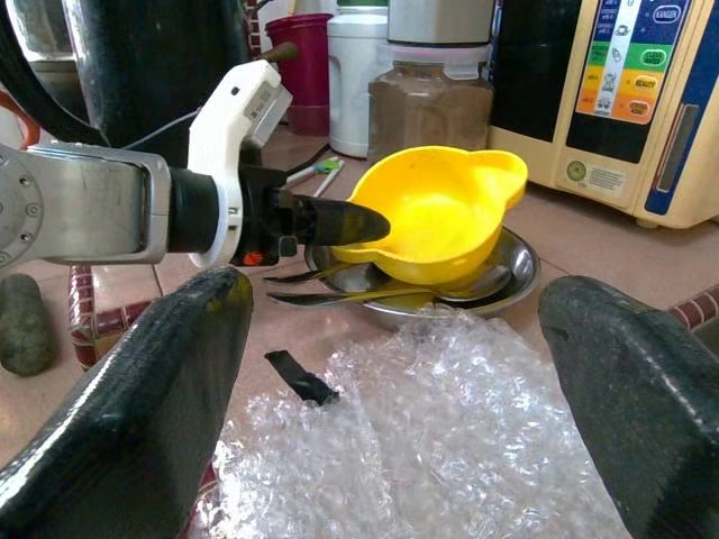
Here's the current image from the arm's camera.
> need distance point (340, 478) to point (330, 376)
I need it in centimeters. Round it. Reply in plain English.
The real-world distance between point (340, 478) and point (330, 376) is approximately 7 centimeters.
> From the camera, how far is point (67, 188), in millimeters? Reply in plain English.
Seen from the camera, point (67, 188) lies at a depth of 191 millimeters.
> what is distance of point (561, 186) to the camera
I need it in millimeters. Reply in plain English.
The camera is separated from point (561, 186) by 439 millimeters.
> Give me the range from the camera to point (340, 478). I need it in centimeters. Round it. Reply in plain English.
From where the picture was taken, point (340, 478) is about 17 centimeters away.
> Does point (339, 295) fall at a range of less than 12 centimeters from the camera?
No.
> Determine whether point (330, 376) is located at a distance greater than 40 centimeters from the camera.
No.
